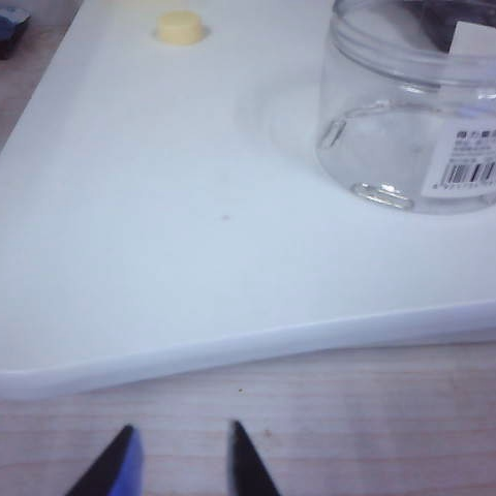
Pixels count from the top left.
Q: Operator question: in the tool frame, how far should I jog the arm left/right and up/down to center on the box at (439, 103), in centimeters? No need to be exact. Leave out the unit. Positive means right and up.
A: [8, 4]
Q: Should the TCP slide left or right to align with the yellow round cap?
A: left
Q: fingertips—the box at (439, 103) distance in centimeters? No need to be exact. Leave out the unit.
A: 15
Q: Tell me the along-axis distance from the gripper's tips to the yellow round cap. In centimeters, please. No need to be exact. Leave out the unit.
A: 30
